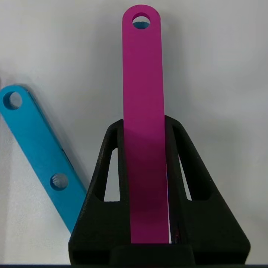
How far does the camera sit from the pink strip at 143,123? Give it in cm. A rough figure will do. 12
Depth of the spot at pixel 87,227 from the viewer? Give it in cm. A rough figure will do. 8
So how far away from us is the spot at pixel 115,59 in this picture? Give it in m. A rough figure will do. 0.14
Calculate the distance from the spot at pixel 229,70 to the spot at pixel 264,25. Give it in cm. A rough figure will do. 4
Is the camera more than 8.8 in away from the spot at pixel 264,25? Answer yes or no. No
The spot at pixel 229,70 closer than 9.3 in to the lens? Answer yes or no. Yes
